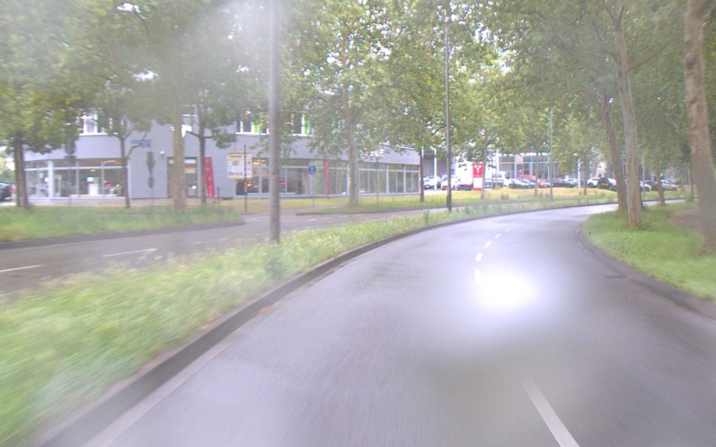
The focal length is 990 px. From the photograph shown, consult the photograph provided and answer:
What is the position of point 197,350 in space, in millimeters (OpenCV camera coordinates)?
(-1477, 1108, 9174)

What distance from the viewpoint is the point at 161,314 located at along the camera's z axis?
9.58 metres

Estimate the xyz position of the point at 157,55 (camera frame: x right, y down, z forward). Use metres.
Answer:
(-7.51, -6.04, 37.30)

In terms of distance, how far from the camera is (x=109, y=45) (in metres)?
36.0

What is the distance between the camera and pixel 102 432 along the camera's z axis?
6338 mm

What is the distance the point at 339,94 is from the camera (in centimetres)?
7078

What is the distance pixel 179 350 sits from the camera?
348 inches

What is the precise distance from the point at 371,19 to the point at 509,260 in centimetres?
4559

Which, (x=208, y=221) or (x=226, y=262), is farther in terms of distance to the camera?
(x=208, y=221)

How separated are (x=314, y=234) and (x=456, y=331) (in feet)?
47.3

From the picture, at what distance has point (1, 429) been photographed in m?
5.24

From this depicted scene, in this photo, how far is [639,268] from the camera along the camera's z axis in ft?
64.6

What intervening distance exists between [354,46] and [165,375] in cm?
5402

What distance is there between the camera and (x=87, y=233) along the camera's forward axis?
28.7m

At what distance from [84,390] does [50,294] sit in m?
3.99

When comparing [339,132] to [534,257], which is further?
[339,132]

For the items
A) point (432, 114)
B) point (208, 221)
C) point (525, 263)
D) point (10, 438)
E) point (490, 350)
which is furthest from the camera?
point (432, 114)

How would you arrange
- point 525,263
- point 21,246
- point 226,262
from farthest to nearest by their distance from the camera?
point 21,246 > point 525,263 > point 226,262

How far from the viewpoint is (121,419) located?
6.73 meters

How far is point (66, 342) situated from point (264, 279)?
6715mm

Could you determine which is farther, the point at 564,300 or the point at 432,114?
the point at 432,114

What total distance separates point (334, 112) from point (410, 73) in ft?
17.6

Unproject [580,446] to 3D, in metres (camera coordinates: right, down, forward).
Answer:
(1.40, 1.34, 6.21)
